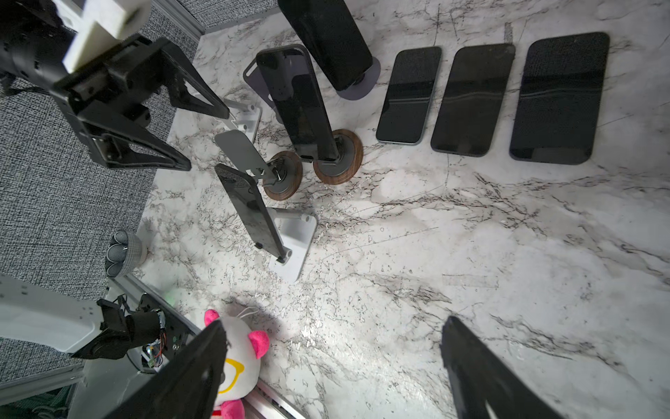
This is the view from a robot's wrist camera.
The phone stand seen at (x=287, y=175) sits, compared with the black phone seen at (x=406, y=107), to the left in the photo.
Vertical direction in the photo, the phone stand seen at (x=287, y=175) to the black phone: up.
